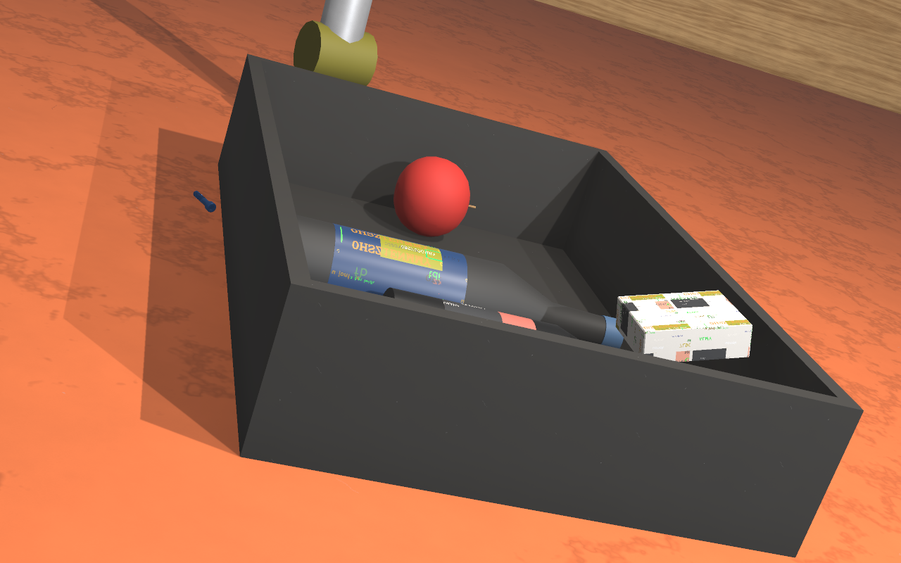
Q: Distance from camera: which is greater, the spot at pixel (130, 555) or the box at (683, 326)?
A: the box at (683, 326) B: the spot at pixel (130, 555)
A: A
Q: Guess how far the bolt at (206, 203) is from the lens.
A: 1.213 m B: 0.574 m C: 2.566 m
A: A
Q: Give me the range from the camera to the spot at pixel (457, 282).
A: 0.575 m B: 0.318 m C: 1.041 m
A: C
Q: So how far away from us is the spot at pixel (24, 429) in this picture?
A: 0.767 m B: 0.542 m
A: A
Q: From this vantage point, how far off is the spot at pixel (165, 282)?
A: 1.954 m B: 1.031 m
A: B
